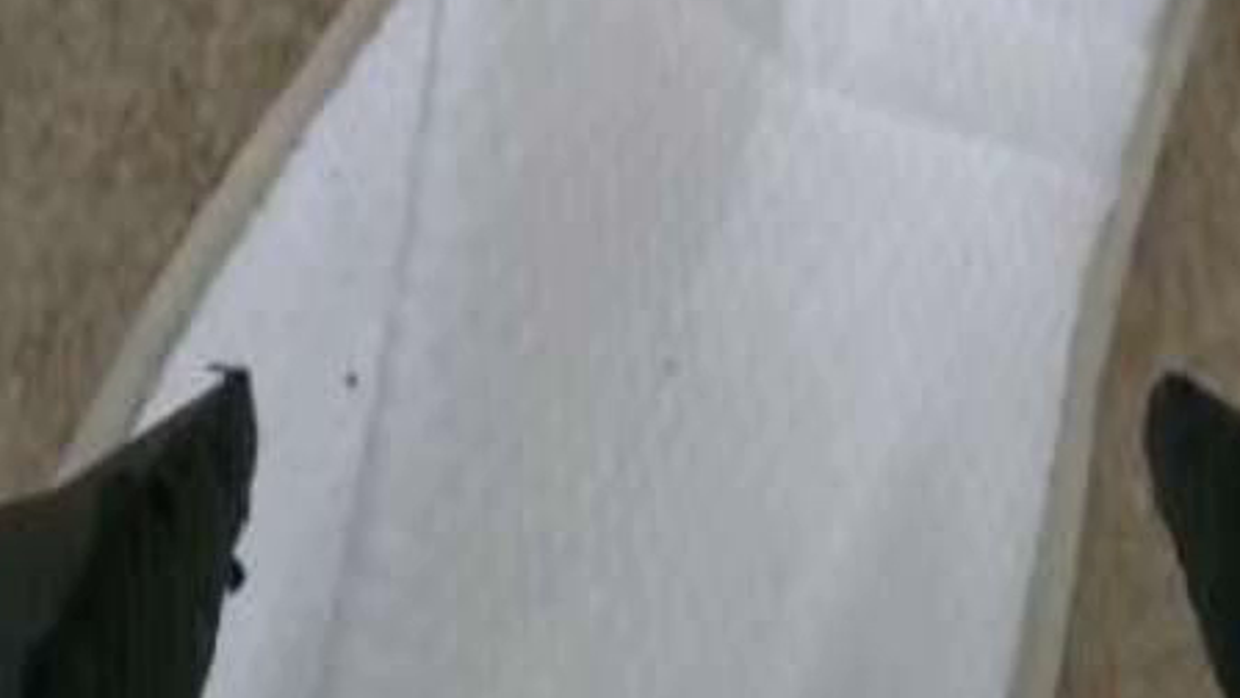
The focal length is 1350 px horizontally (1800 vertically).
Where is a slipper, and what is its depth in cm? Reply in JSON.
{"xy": [657, 275], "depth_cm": 14.9}
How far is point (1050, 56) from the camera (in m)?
0.176
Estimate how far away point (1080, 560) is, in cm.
17.9
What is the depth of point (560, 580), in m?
0.140
